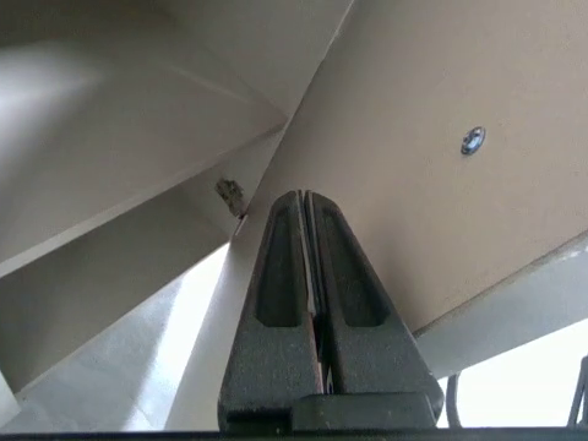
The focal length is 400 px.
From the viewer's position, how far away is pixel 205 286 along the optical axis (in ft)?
2.40

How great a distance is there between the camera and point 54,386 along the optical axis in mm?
546

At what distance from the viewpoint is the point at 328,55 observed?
1.316ft

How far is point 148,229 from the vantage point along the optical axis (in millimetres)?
613

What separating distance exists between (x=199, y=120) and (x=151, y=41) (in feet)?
0.42

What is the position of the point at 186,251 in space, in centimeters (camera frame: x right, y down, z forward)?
(-16.9, 4.9, 62.0)

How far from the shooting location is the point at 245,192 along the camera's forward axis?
1.857 feet

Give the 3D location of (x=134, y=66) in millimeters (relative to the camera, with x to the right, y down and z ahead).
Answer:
(-171, -164, 418)

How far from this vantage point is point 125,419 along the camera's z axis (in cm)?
56.8

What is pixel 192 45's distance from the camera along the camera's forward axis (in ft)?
1.57

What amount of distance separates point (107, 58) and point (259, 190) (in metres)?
0.24

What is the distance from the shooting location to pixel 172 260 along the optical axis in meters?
0.60

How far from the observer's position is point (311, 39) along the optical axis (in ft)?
1.31

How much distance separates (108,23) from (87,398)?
50.4cm

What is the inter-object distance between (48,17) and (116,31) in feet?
0.22

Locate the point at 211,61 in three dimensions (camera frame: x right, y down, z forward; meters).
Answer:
(-0.100, -0.190, 0.476)

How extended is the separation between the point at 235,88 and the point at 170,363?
0.45 m

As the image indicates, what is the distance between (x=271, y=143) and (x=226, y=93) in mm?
82
